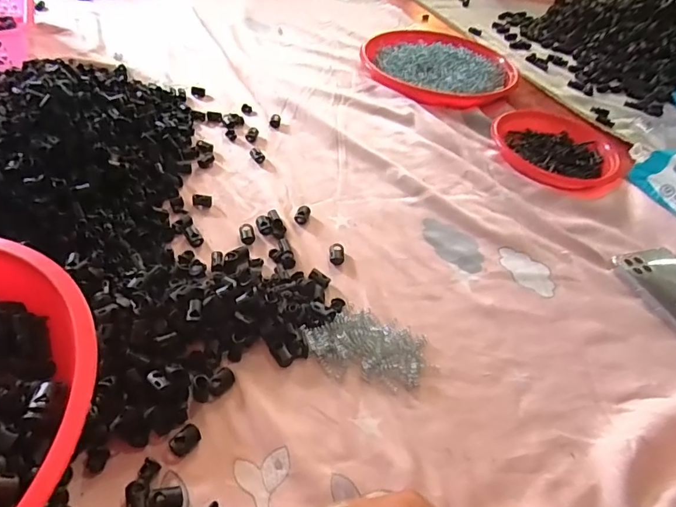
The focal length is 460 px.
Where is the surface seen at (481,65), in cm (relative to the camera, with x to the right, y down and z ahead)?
(24.2, -32.2, 79.9)

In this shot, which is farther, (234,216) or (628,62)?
(628,62)

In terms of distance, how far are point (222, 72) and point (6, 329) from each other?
1.784 feet

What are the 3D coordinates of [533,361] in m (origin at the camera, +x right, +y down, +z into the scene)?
(0.164, 0.091, 0.399)

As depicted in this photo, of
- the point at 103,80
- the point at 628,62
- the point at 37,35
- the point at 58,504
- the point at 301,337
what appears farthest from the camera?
the point at 628,62

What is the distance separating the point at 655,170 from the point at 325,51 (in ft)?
1.752

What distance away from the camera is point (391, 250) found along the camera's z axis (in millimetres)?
467

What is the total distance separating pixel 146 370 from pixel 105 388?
0.028m

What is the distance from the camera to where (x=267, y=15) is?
909 mm

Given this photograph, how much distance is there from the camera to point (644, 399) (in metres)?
0.385

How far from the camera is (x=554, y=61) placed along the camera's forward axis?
2.995ft

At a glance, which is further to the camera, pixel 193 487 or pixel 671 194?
pixel 671 194

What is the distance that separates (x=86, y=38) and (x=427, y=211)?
64.3cm

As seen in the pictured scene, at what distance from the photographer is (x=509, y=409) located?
0.362 meters

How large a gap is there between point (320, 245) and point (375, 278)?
0.220ft

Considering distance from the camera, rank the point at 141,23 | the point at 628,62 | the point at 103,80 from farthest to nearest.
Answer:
the point at 628,62, the point at 141,23, the point at 103,80

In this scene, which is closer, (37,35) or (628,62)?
(37,35)

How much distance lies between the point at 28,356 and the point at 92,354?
2.63 inches

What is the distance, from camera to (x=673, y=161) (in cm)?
58.6

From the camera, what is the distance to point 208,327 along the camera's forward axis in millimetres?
351

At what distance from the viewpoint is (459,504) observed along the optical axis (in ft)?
1.008

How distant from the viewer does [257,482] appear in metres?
0.298

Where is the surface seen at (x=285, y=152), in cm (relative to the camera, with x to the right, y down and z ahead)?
(-6.7, -12.6, 57.0)
